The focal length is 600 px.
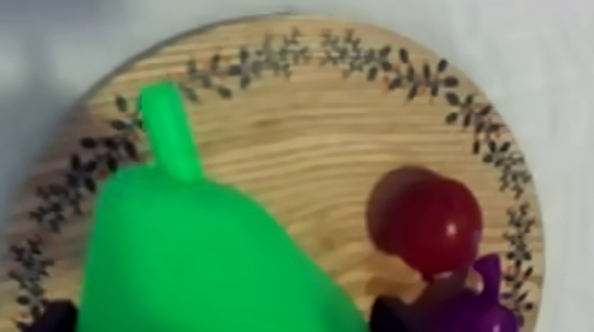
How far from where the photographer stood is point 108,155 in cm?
27.8

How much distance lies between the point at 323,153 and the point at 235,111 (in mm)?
53

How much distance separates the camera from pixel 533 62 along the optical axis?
0.353 meters

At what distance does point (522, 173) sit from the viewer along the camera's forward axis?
34.6 cm

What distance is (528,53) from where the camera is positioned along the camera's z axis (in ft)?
1.154

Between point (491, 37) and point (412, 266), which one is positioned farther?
point (491, 37)

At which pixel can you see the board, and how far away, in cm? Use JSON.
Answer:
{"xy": [315, 116], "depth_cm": 30.7}

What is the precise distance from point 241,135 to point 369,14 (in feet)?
0.321

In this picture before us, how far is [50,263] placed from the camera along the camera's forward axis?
28.0cm

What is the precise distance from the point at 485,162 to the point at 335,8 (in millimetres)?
123

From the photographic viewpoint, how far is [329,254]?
1.075ft

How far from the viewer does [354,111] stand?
1.025ft

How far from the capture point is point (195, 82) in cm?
28.4

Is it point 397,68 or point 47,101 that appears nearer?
point 47,101

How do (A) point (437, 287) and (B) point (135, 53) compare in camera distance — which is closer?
(B) point (135, 53)

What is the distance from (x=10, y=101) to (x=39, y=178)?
4.2 cm

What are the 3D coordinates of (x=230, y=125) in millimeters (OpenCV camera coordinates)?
(-33, -20, 295)

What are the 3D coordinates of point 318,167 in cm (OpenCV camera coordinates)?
(1.1, 0.1, 31.7)
